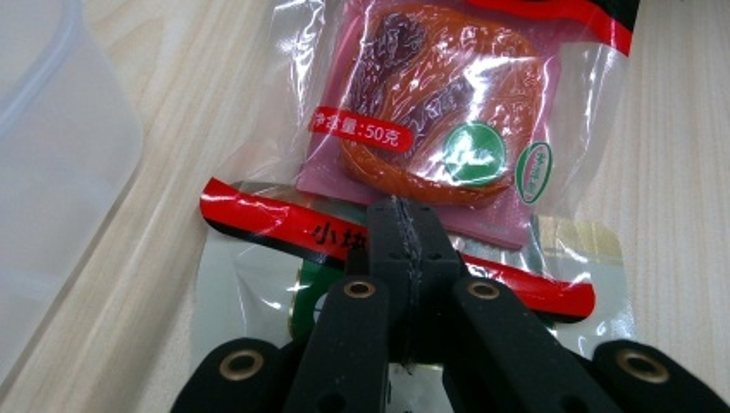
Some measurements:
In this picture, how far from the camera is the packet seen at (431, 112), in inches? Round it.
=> The packet seen at (431, 112) sits about 4 inches away.
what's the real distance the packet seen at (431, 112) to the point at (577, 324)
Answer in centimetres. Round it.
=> I get 7 centimetres.
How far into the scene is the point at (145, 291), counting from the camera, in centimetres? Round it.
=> I'd say 10 centimetres.
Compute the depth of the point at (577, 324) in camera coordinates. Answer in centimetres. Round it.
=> It's 9 centimetres away.
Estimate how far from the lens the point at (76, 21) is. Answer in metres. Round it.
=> About 0.13 metres from the camera.
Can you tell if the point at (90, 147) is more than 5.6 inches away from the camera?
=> nope
